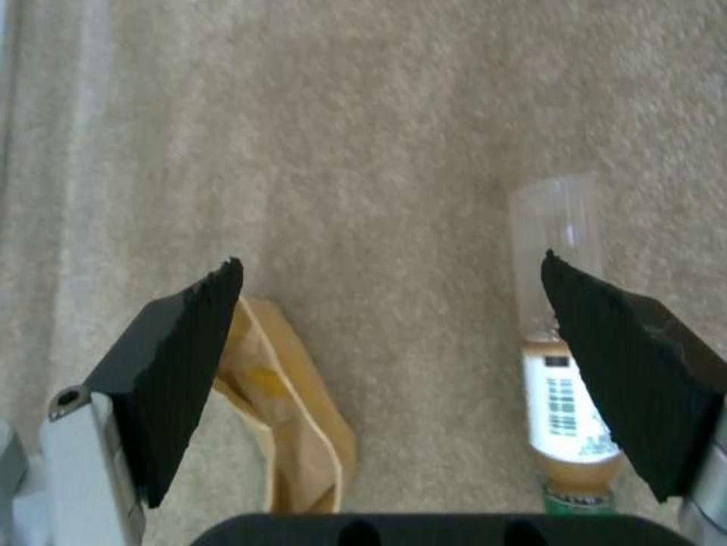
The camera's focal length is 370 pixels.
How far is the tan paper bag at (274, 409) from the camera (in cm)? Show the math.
Physical span ≈ 6.9 cm
Edges: (245, 422), (326, 387)
Span in the image = √((326 - 245)² + (422 - 387)²) = 88 px
Depth = focal length · physical span / span in the image = 370 · 6.9 / 88 = 29.0 cm
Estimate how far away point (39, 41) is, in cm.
52.3
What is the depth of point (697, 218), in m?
0.25
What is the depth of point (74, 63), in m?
0.49
